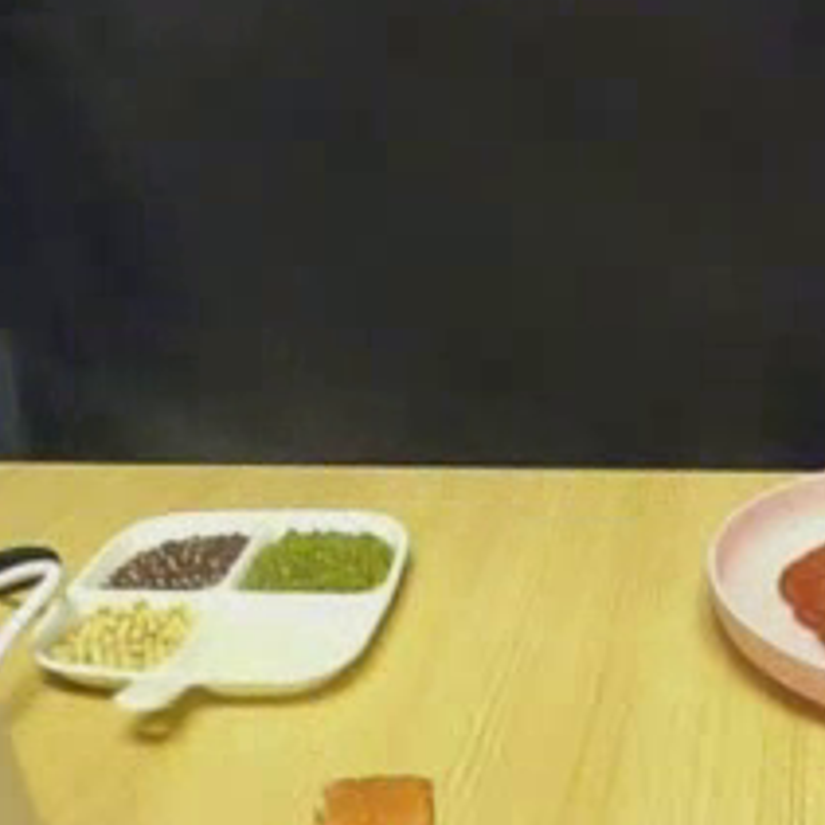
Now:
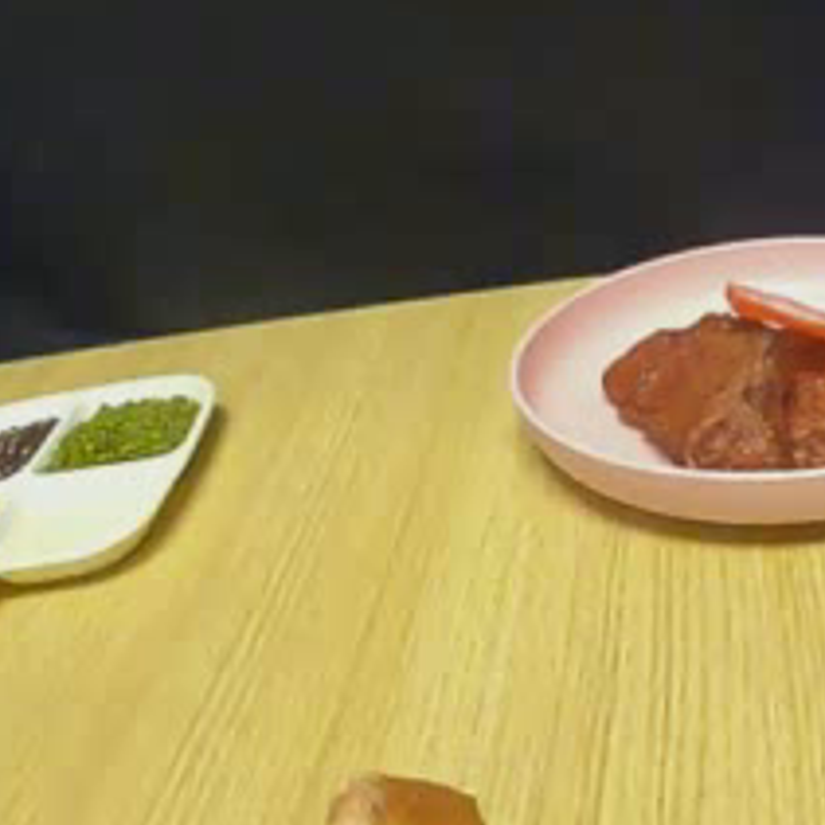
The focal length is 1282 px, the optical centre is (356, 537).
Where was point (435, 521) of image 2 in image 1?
[627, 691]
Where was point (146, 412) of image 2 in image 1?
[336, 544]
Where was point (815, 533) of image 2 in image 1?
out of view
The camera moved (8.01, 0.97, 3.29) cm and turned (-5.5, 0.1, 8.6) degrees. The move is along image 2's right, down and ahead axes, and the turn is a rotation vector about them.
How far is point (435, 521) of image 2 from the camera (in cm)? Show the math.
Same point in image 1: (627, 691)
Lens distortion: too large to triangulate
Depth ≈ 45.8 cm
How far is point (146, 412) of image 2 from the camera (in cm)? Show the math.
Same point in image 1: (336, 544)
Lens distortion: too large to triangulate
Depth ≈ 57.0 cm
